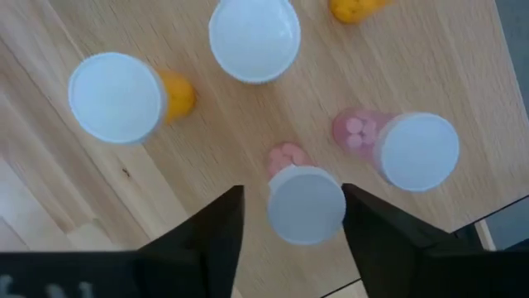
Distance from the claw tips to the pink bottle at 306,205 is estimated at 0.021 m.
